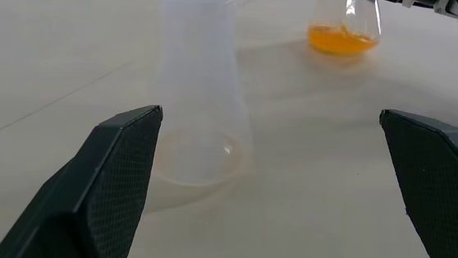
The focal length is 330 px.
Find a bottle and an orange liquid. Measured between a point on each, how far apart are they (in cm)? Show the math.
Bottle: at (345, 26), depth ~ 37.0 cm
Orange liquid: at (336, 39), depth ~ 38.0 cm
Gap in the image plane ~ 1.5 cm
Depth gap = 38.0 - 37.0 = 1.0 cm
Straight-line distance = sqrt(gap in the image plane**2 + depth gap**2) = sqrt(1.5**2 + 1.0**2) = 1.8 cm
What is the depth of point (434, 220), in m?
0.074
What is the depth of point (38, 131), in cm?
24.2
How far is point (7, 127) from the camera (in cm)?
24.4
